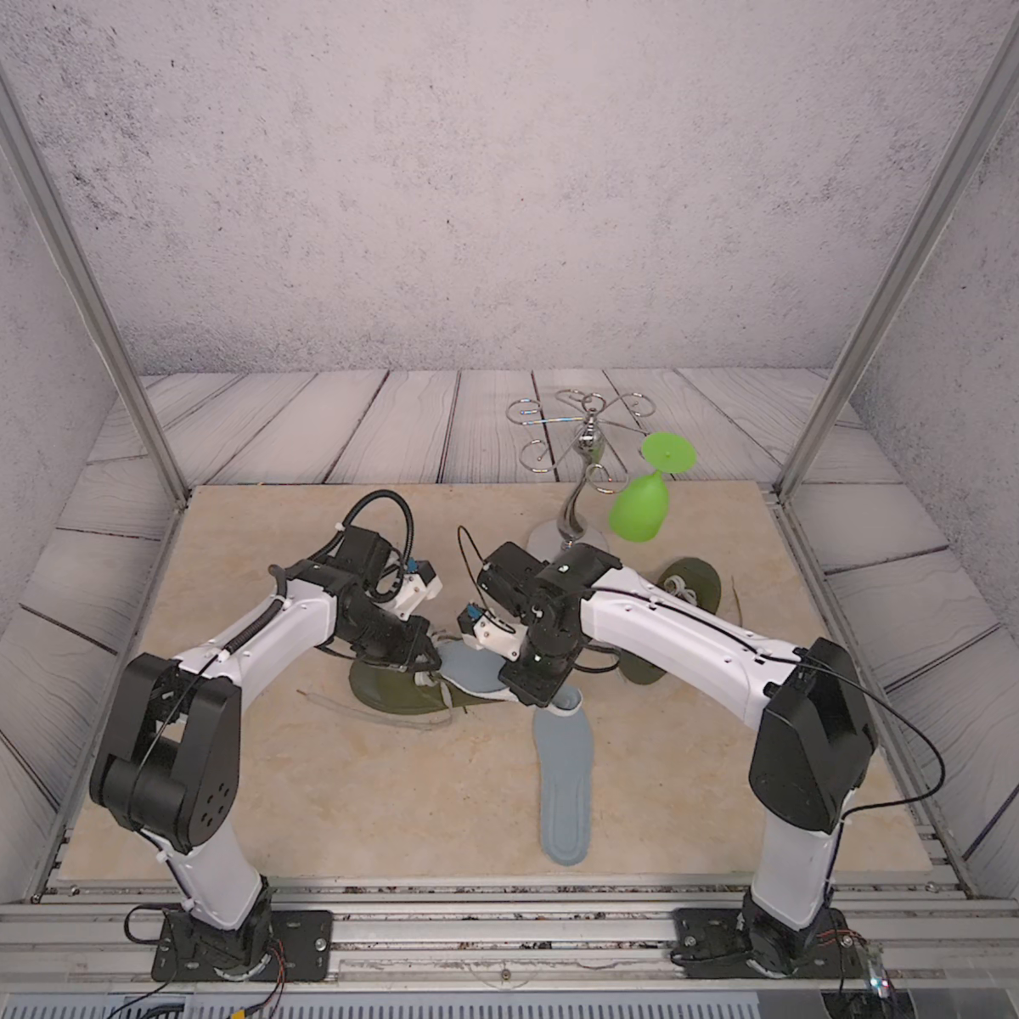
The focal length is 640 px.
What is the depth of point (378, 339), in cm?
104.2
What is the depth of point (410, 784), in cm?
87.7
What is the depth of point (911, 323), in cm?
93.8
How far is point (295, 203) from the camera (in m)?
0.879
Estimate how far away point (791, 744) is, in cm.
46.0
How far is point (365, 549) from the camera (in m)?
0.752
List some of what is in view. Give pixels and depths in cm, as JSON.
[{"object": "aluminium rail base", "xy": [575, 937], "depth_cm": 75.7}, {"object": "silver metal glass stand", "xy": [593, 419], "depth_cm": 90.1}, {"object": "hanging green plastic wine glass", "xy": [637, 509], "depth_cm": 96.8}]
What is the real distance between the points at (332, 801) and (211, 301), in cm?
75.5
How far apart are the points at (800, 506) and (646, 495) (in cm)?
48.1
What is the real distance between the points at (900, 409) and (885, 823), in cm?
58.9
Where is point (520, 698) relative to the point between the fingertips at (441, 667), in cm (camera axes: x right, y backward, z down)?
10.1, 5.4, 2.8
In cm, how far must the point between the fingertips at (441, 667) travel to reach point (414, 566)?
14.4
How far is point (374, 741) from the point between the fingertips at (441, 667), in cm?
15.5
